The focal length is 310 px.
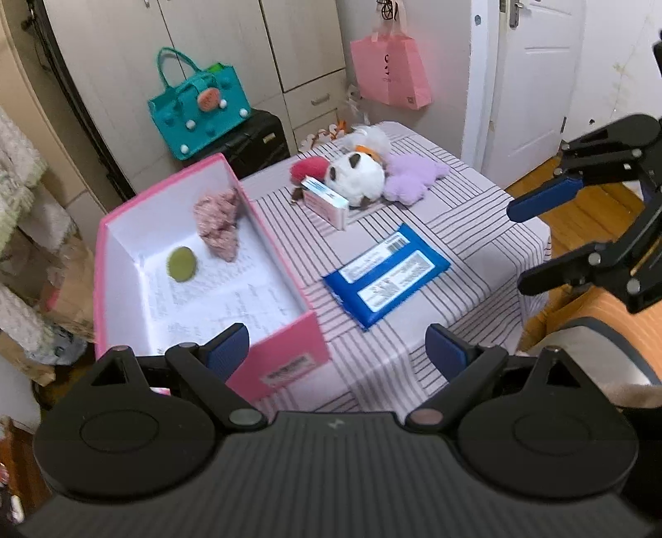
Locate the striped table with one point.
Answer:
(455, 232)

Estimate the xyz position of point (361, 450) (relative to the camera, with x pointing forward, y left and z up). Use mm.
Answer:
(47, -5, -35)

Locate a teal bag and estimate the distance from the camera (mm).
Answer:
(199,104), 762 mm

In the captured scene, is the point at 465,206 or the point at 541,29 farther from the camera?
the point at 541,29

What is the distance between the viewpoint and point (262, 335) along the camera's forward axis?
32.9 cm

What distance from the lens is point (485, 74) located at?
2.590 ft

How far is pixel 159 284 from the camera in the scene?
0.39 metres

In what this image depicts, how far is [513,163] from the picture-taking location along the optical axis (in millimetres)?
1205

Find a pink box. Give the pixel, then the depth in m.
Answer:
(286, 356), 0.243 m

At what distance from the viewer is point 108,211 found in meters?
1.02

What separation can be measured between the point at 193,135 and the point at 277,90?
1.478ft

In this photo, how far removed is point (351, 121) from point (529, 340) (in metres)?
1.17

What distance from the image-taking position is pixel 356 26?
101.9 cm

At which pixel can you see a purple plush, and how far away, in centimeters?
(410, 176), 41.9 centimeters

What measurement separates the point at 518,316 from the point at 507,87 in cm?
90.7

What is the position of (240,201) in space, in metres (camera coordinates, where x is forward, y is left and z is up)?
(0.409, 0.129, 0.075)

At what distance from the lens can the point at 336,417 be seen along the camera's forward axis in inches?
2.26

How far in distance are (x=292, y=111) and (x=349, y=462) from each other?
1.36 m

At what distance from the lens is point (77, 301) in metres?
0.76

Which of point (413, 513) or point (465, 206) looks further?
point (465, 206)

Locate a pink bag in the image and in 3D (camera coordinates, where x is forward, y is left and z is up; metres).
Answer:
(391, 66), at (0.940, -0.207, 0.672)

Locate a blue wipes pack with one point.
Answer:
[387,273]

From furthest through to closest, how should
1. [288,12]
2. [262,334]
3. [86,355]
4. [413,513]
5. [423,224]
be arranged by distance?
[86,355]
[288,12]
[423,224]
[262,334]
[413,513]
